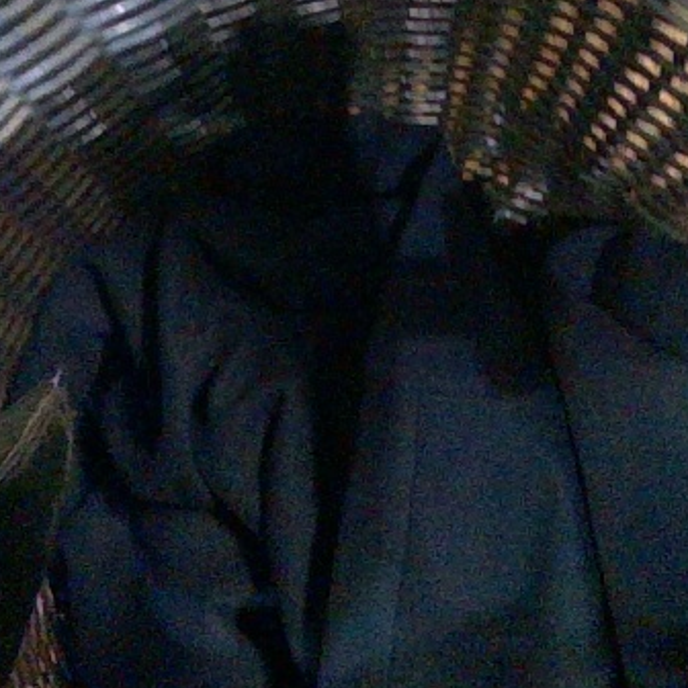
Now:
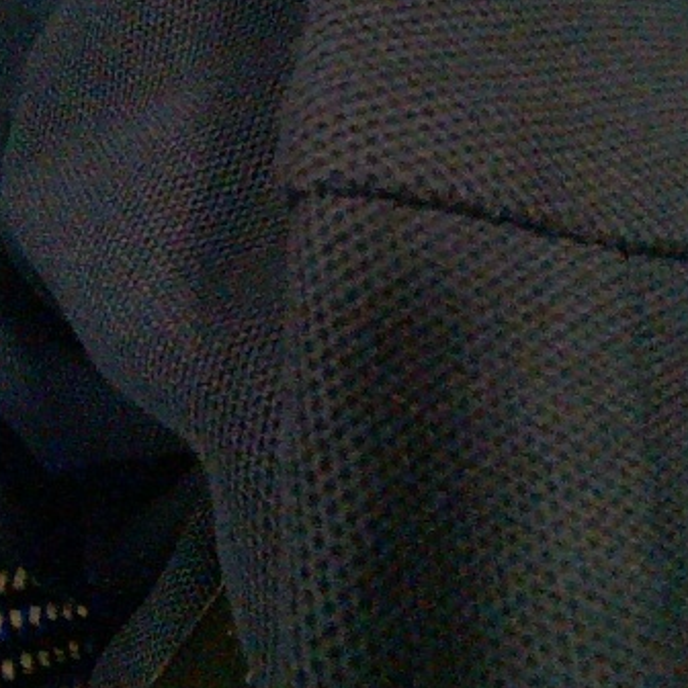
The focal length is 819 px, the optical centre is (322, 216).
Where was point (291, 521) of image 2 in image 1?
on the gripper
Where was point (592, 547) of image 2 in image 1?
on the gripper
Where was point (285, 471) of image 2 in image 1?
on the gripper
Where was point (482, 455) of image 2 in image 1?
on the gripper
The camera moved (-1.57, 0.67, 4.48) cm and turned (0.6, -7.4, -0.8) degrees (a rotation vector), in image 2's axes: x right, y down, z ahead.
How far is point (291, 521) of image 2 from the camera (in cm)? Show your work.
Match in image 1: it moves with the camera, so can't triangulate
Estimated depth ≈ 5.8 cm
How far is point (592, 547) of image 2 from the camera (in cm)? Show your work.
Match in image 1: it moves with the camera, so can't triangulate
Estimated depth ≈ 5.8 cm
